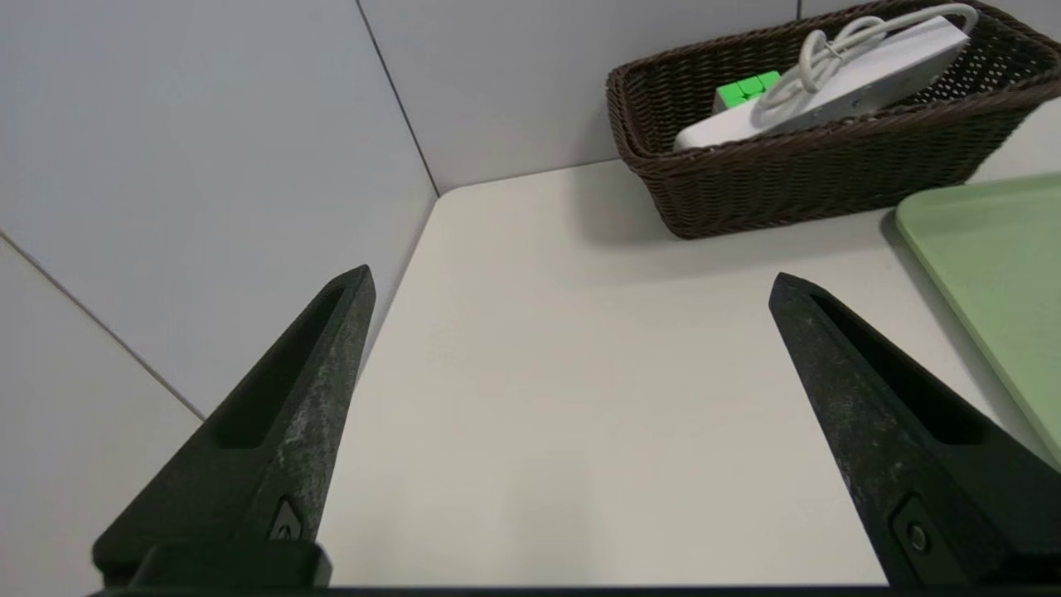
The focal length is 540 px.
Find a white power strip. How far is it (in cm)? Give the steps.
Pixel: (897, 69)
Opposite edges: (733, 140), (967, 35)
Apparent span = sqrt((967 - 733)^2 + (140 - 35)^2) = 256 px
True span ≈ 19.5 cm
Depth = focal length * true span / apparent span = 540 * 19.5 / 256 = 41.1 cm
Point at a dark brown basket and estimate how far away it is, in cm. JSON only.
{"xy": [838, 168], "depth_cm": 38.5}
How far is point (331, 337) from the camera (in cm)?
9.4
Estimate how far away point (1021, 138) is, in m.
0.444
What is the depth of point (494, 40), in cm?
52.4
